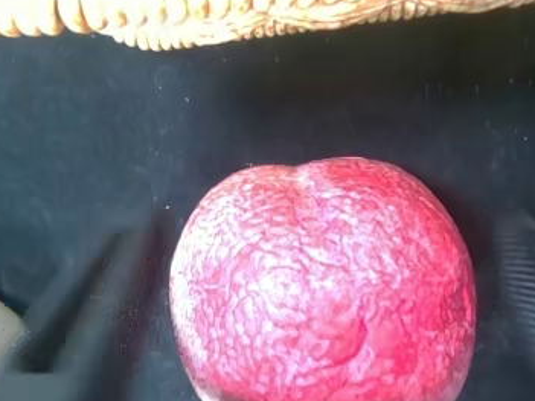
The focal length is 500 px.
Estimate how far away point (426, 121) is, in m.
0.12
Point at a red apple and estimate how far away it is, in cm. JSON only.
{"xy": [322, 293], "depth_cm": 8.0}
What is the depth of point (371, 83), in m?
0.12
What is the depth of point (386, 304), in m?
0.08
